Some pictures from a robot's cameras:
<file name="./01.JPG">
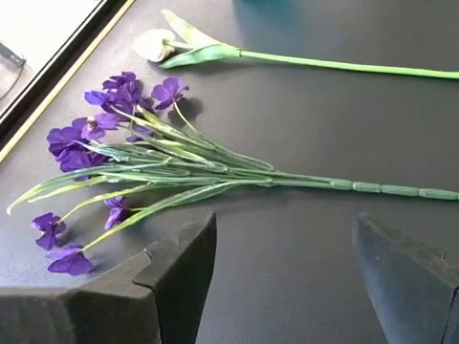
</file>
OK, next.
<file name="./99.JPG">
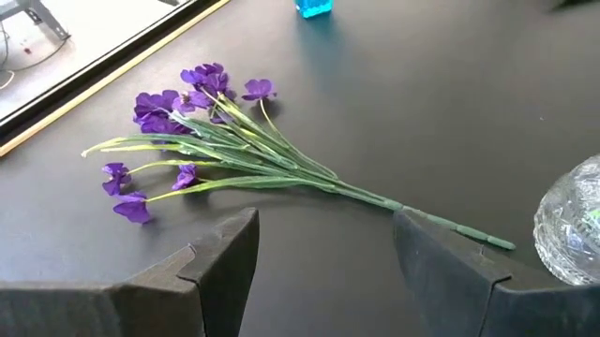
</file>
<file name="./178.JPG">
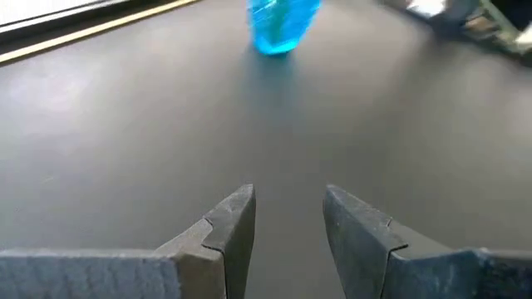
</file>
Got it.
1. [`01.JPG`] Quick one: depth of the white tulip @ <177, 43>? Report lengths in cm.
32.1 centimeters or so.
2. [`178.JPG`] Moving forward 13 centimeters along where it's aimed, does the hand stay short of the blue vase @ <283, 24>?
yes
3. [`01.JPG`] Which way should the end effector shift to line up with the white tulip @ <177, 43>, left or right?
It's left for the white tulip @ <177, 43>.
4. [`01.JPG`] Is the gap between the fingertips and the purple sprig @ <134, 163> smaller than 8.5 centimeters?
no
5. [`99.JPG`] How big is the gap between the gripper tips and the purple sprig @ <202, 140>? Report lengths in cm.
21.0 centimeters in a straight line.
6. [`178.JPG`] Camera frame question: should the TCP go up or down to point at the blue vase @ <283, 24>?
Camera frame says up.
